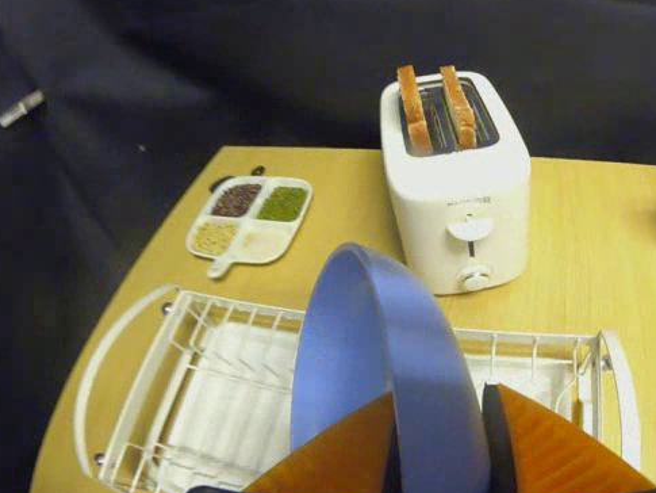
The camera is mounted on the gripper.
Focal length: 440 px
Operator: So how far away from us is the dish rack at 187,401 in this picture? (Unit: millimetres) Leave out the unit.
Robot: 414
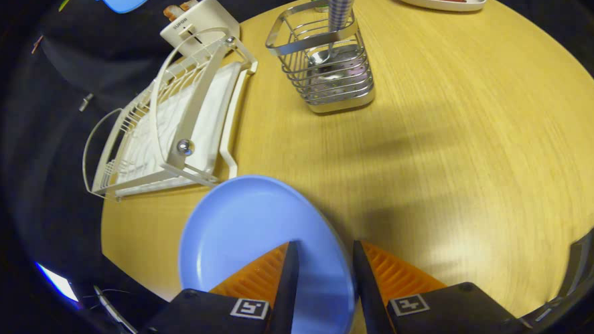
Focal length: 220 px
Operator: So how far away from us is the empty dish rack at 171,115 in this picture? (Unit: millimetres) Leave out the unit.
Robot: 362
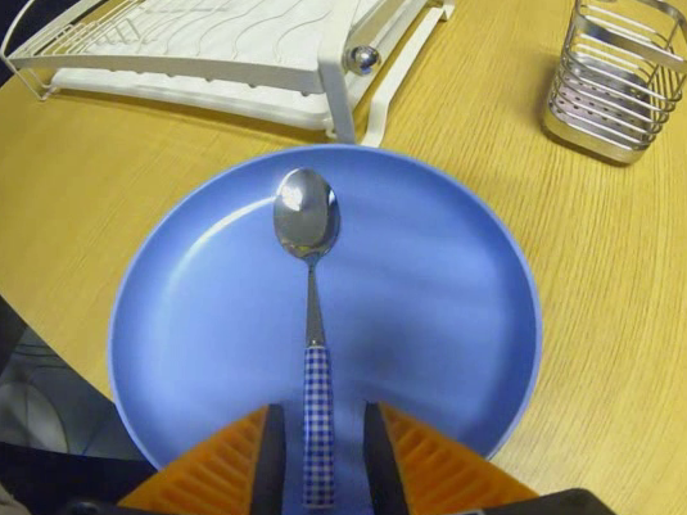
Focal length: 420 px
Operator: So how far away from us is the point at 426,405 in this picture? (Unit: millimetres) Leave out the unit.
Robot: 175
